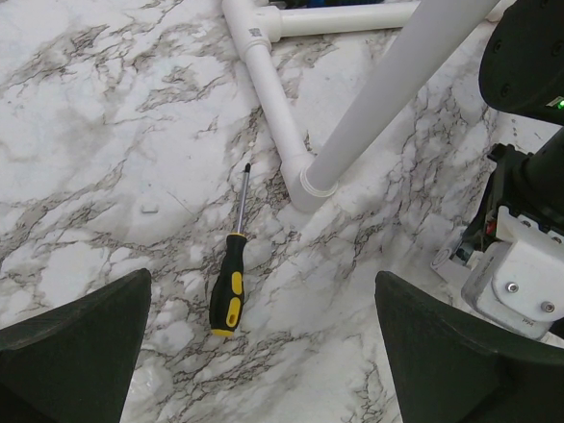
Prompt: What is the Euclidean distance from the gripper fingertips to the yellow-handled screwdriver near <228, 292>?
A) 0.15 m B) 0.31 m C) 0.62 m D) 1.24 m
Response: A

Prompt: Relative to my fingertips, how far to the side is the white pipe stand near <442, 21>?
A) right by 0.07 m B) left by 0.07 m
Response: A

Prompt: How far past the fingertips, in the pointing direction, is the white pipe stand near <442, 21>?
A) 0.09 m B) 0.18 m
Response: A

